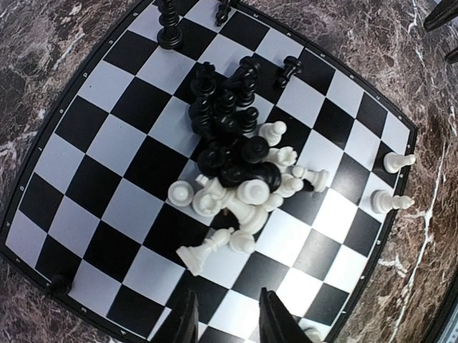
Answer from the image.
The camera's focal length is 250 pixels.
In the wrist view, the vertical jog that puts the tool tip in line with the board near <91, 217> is 0.002 meters up.
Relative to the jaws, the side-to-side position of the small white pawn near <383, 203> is 0.123 meters right.
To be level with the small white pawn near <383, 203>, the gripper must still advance 0.077 meters.
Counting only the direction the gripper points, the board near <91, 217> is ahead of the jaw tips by 0.056 meters.
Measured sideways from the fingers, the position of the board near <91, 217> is 0.089 meters left.
